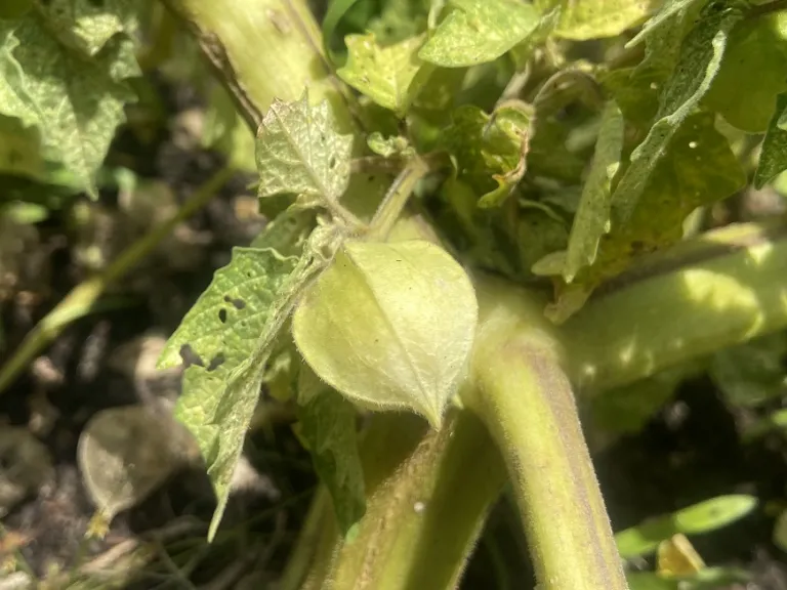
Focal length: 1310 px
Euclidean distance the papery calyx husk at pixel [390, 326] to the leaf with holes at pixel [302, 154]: 0.03 metres
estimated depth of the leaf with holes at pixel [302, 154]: 0.20 metres
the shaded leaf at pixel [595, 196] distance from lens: 0.20 metres
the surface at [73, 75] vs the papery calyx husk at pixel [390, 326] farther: The surface at [73, 75]
